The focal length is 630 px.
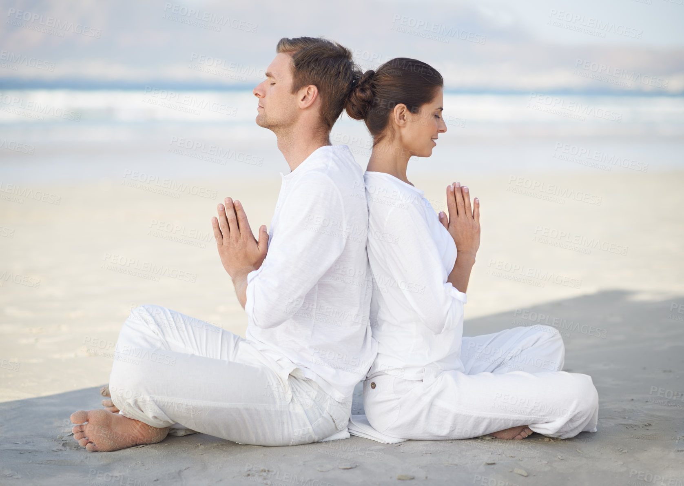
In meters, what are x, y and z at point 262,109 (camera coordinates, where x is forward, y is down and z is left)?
(3.20, -0.68, 0.41)

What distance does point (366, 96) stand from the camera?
3064mm

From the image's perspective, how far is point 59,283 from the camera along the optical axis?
6.62m

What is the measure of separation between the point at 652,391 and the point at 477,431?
1.47 metres

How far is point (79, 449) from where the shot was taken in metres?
3.08

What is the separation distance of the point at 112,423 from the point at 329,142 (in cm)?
171

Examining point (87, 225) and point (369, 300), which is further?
point (87, 225)

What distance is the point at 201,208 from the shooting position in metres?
10.5

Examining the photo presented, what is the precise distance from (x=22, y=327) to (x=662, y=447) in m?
4.76

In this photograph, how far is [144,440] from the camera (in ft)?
9.91

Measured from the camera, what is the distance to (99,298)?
6191 mm

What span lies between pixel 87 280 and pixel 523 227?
230 inches

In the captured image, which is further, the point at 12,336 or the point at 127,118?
the point at 127,118

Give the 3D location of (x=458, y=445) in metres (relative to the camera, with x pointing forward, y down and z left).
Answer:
(2.94, 0.94, -0.54)

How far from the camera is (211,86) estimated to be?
36.2m

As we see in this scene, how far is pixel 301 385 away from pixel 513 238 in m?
6.20

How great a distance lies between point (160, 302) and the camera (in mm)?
6160

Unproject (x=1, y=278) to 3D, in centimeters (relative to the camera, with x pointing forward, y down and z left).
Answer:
(668, 38, 361)

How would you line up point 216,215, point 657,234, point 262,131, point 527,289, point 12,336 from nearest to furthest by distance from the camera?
point 12,336
point 527,289
point 657,234
point 216,215
point 262,131

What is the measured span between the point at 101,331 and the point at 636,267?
555cm

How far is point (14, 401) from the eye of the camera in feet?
12.5

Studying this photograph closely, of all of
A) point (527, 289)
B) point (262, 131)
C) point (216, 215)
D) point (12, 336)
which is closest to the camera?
point (12, 336)

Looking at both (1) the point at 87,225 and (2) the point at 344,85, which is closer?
(2) the point at 344,85
